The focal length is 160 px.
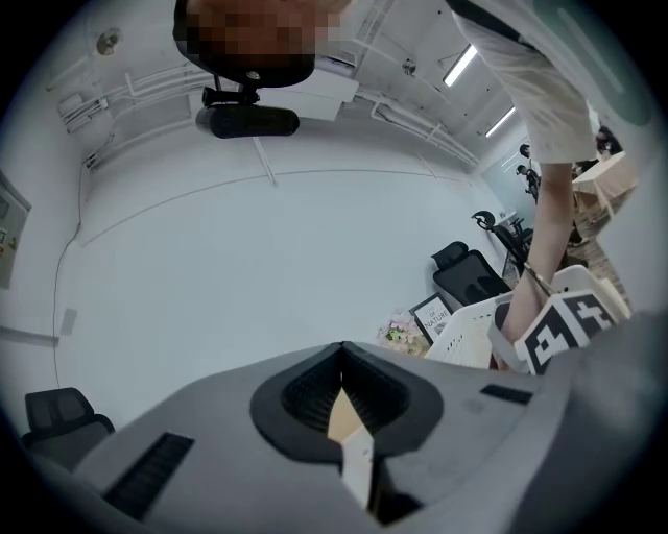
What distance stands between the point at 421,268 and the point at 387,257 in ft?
1.13

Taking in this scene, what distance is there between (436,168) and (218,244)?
352.9cm

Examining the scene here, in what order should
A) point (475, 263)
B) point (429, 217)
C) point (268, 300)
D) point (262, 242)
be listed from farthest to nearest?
1. point (429, 217)
2. point (475, 263)
3. point (262, 242)
4. point (268, 300)

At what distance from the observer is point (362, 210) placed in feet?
3.96

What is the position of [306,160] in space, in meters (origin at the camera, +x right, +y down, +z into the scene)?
(-0.249, -0.939, 1.230)

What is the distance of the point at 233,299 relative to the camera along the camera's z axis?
0.69m

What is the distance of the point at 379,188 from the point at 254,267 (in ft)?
4.31

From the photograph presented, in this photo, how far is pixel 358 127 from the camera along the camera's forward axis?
190.4cm

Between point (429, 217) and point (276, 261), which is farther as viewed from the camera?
point (429, 217)

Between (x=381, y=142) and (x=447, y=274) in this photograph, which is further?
(x=381, y=142)

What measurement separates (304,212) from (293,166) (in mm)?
499

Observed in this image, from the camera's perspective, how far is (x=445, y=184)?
2.24m

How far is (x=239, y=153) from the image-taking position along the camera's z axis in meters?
1.02

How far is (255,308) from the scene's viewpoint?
2.334 ft

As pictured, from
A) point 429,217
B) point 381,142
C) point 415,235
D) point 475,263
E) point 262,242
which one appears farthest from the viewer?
point 381,142

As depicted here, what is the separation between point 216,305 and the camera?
65.0 cm

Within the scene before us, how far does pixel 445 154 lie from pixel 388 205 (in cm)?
412.5

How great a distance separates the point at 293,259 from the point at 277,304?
0.27 meters

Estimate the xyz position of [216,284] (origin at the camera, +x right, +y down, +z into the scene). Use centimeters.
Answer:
(-59.2, 9.1, 68.3)

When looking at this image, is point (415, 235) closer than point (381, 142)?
Yes

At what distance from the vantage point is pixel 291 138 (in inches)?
51.22

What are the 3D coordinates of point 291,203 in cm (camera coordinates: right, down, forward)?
(-28.9, -42.2, 100.5)

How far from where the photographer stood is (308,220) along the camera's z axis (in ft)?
3.28
